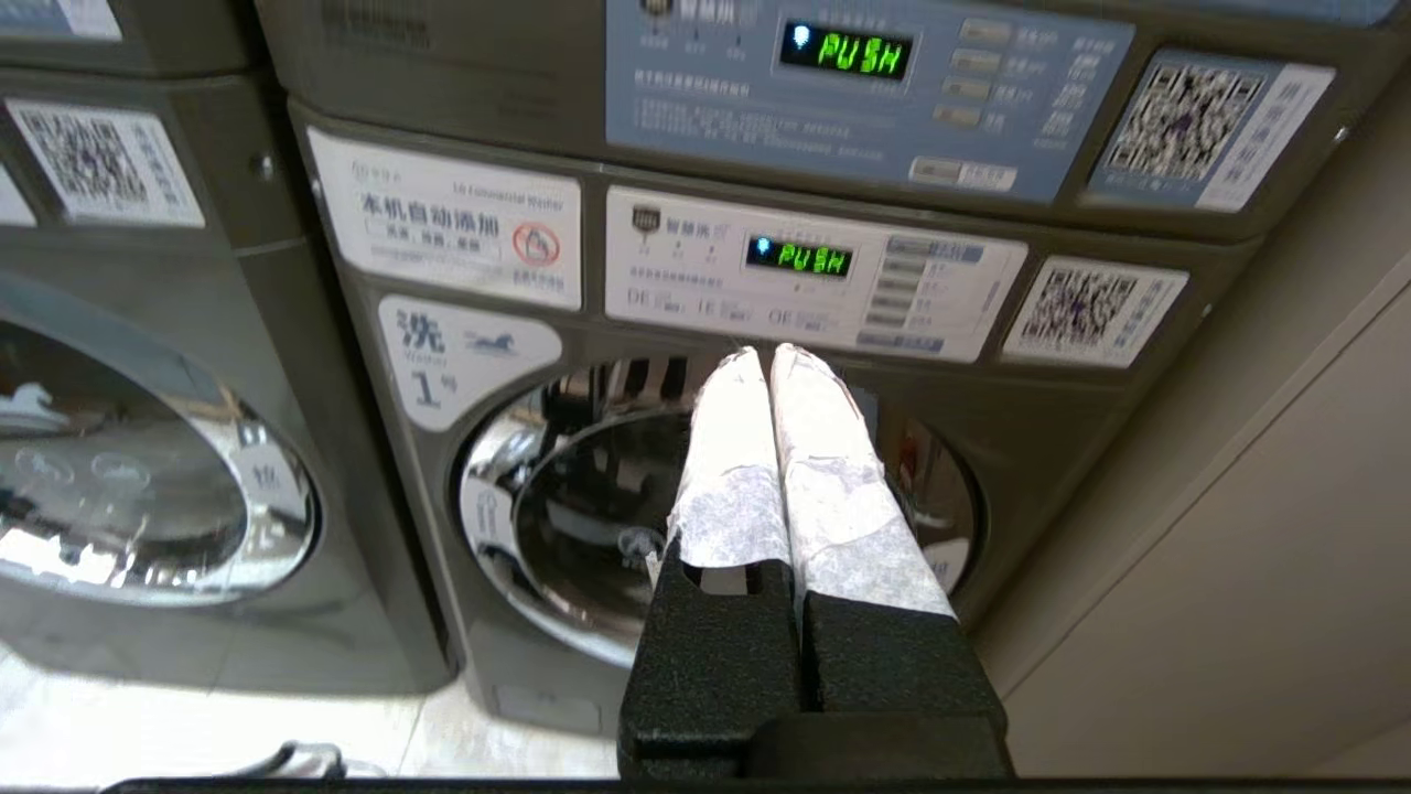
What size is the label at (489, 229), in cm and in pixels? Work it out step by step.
Actual span ≈ 18.8 cm
Edge pixels: (323, 197), (580, 247)
Span in pixels = sqrt((580 - 323)^2 + (247 - 197)^2) = 262 px
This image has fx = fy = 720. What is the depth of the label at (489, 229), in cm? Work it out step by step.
Distance = focal length * actual span / span in pixels = 720 * 18.8 / 262 = 51.7 cm
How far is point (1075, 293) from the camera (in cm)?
50.2
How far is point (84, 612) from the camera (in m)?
0.966
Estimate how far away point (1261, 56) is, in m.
0.385
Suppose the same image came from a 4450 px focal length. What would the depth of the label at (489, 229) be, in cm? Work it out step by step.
Distance = focal length * actual span / span in pixels = 4450 * 18.8 / 262 = 319.3 cm
